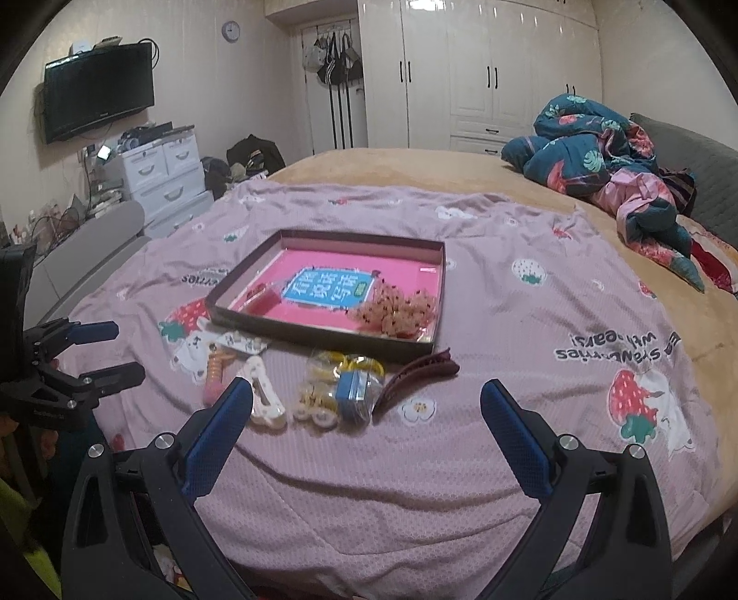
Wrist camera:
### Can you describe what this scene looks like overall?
It is a bedroom with a large bed covered by a pink sheet with a strawberry print. A shallow dark-edged box with a pink inside sits on the bed, with several small items in front of it. Black and blue gripper jaws show at the front, and there are white wardrobes and a wall-mounted screen in the background.

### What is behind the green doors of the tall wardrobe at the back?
The wardrobe doors are white, and they're closed.

### the depth at the dark red clip at (417,371)? Give it in centimetres.
26.7

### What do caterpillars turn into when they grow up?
Butterflies or moths

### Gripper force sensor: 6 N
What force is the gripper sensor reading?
6 N

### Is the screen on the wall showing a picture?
No, the screen is dark.

